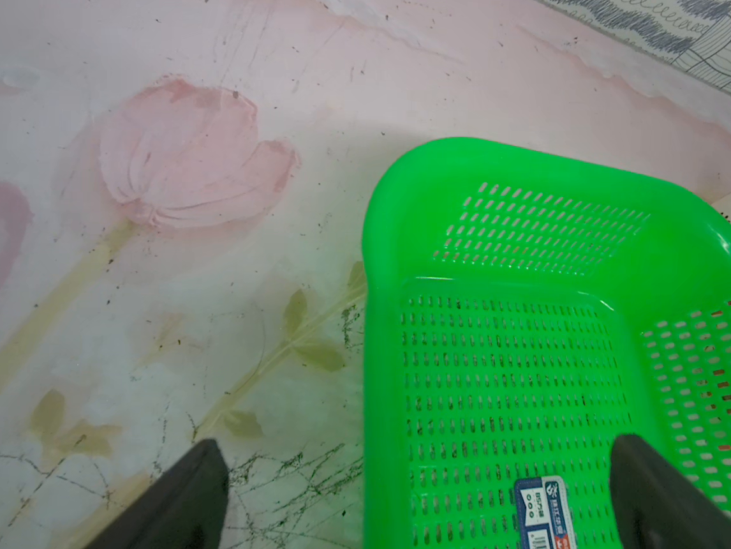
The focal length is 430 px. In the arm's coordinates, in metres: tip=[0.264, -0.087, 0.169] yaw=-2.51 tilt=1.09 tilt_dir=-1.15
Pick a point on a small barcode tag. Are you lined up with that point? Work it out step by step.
Small barcode tag: at (548, 535)
Going straight down, the gripper lands at: (308, 492)
Offset right in the picture ~ 0.134 m
Offset up in the picture ~ -0.019 m
Picture right, in the arm's axes = (cos(yaw), sin(yaw)) = (cos(-2.51), sin(-2.51)) = (-0.807, -0.590)
Picture up, in the arm's axes = (-sin(yaw), cos(yaw)) = (0.590, -0.807)
Move = offset right * picture right + offset up * picture up = 0.134 * (-0.807, -0.590) + (-0.019) * (0.590, -0.807) = (-0.119, -0.064) m
Goal = tip + move = (0.264, -0.087) + (-0.119, -0.064) = (0.145, -0.151) m
Distance to move = sqrt((-0.119)**2 + (-0.064)**2) = 0.135 m
Lined up (within 0.02 m)? 0.135 >= 0.02, so no
